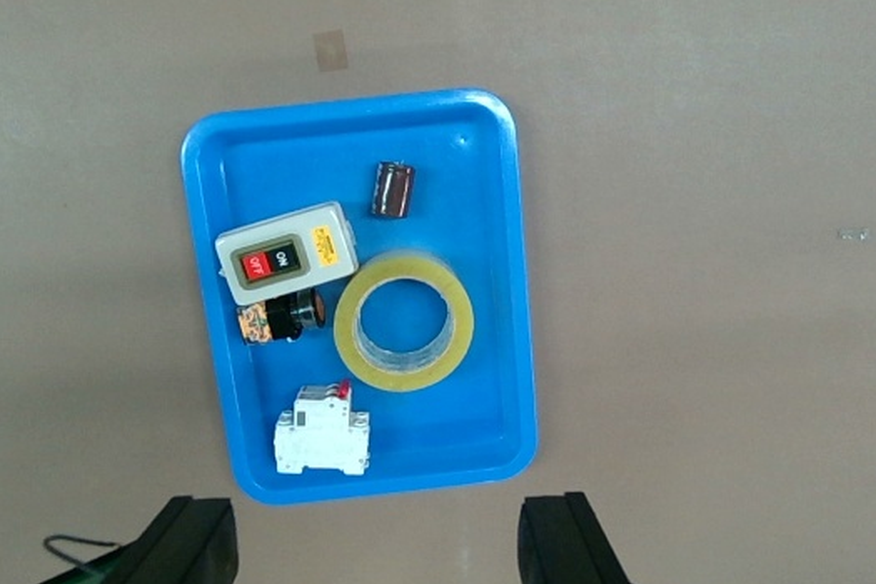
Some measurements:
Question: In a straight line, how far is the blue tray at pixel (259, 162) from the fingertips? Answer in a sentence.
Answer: The fingertips are 419 mm from the blue tray.

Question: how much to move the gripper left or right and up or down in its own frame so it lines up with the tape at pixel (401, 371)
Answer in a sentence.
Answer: The alignment correction needed for the tape at pixel (401, 371) in gripper coordinates is 5 mm left and 39 mm down.

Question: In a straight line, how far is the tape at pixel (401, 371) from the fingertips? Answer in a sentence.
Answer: The fingertips are 362 mm from the tape at pixel (401, 371).

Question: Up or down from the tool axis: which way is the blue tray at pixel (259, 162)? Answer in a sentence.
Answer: To aim directly at the blue tray at pixel (259, 162), the end effector must shift, in its own frame, up.

